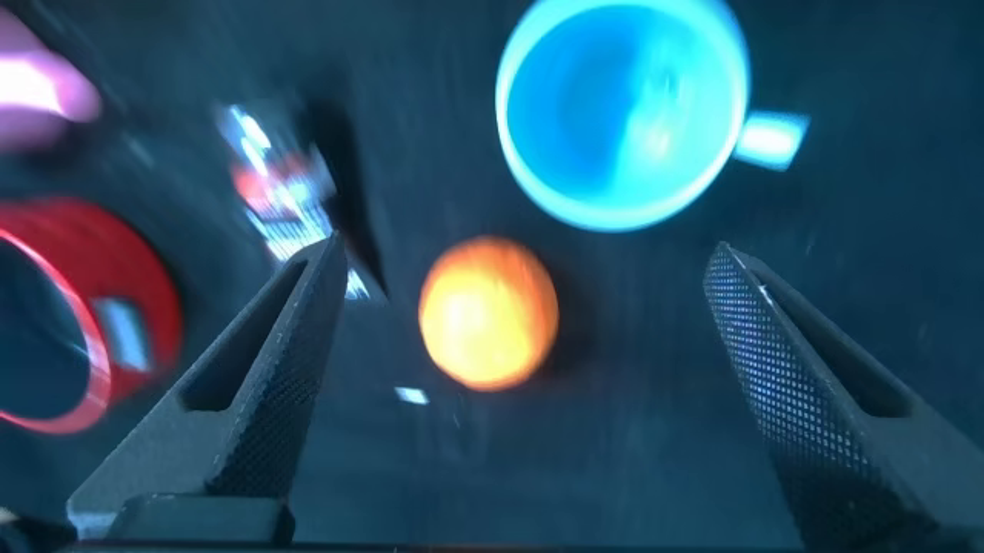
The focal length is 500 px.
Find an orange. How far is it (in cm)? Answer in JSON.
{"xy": [488, 311], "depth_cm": 23.2}
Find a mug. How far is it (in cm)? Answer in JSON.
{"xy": [628, 106], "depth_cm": 24.6}
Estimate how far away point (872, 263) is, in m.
0.250
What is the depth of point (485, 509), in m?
0.367
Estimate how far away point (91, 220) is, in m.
0.321
